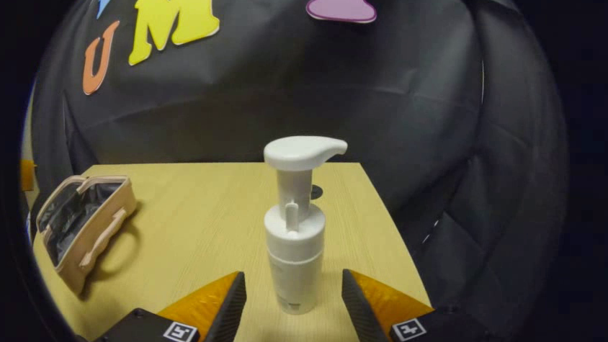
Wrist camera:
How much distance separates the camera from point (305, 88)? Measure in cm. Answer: 59.6 cm
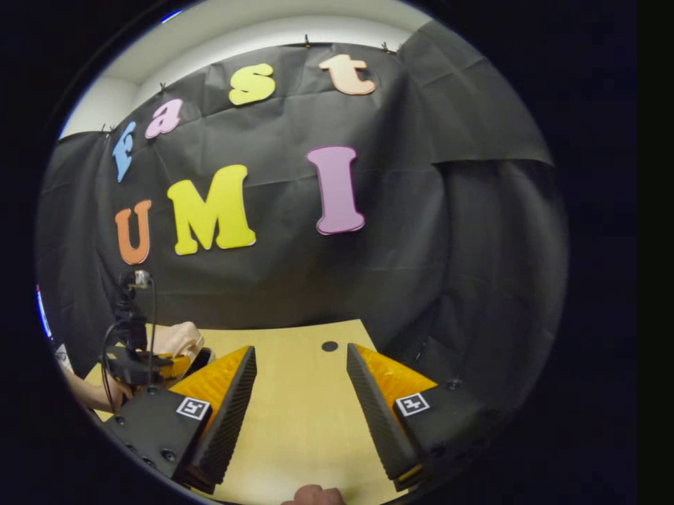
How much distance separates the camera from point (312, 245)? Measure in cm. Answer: 81.7 cm
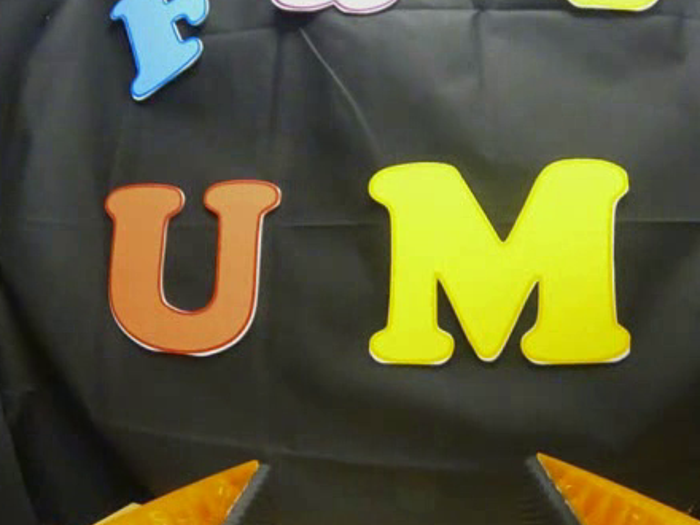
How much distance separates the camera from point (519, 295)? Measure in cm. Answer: 57.4 cm
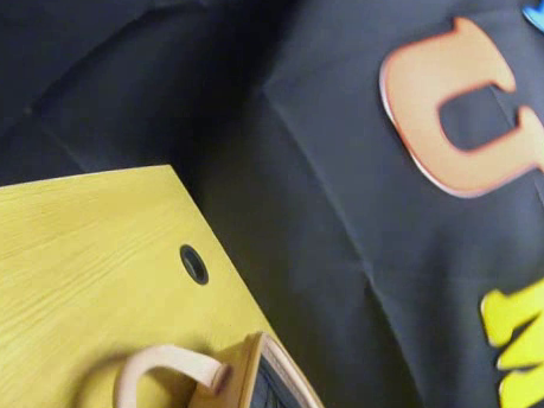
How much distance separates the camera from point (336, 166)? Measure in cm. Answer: 50.1 cm
